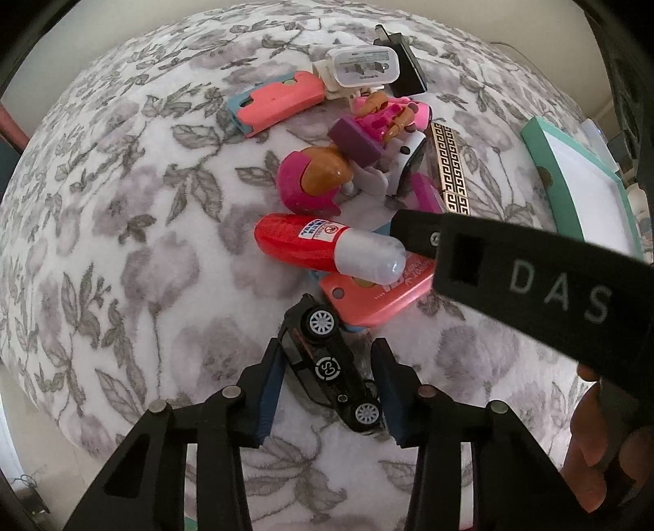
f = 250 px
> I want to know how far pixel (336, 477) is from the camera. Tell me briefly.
Roughly 11.3 cm.
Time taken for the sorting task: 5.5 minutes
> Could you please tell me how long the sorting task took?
5.5 minutes
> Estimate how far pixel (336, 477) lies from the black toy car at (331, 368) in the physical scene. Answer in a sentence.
The distance is about 7.9 cm.
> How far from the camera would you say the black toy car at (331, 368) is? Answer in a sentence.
The camera is 10.1 cm from the black toy car at (331, 368).
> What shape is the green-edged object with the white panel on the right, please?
It is rectangular.
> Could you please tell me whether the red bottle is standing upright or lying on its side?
Lying on its side
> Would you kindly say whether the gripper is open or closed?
Open
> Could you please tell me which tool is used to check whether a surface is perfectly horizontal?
A spirit level
